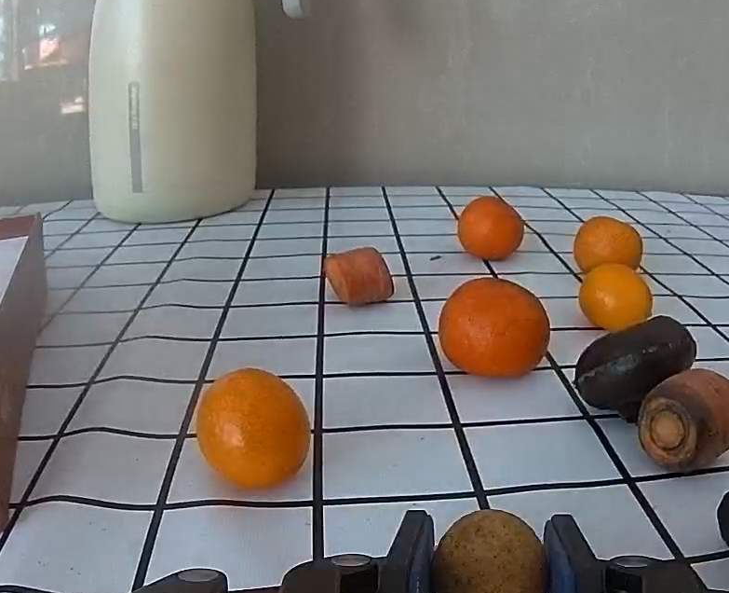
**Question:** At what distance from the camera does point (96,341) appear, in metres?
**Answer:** 0.309

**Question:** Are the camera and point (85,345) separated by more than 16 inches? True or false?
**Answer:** false

